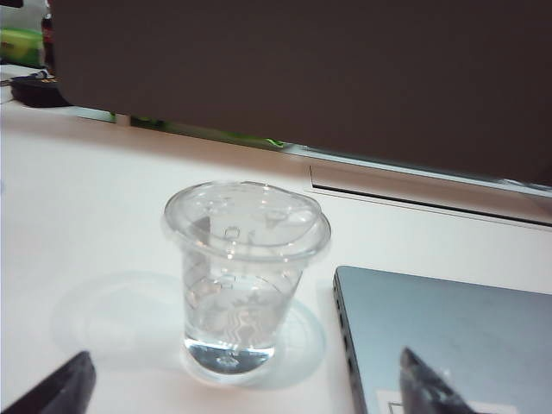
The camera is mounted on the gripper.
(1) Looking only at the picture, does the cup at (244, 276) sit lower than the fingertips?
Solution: No.
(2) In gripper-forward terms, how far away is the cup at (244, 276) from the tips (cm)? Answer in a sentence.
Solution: The forward offset of the cup at (244, 276) from the gripper's fingertips along the approach axis is 9.4 cm.
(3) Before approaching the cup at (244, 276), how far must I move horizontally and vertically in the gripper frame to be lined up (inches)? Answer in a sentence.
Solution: In the gripper's own frame, pointing the fingers straight at the cup at (244, 276) calls for a shift of 0.5 in to the left and 1.9 in down.
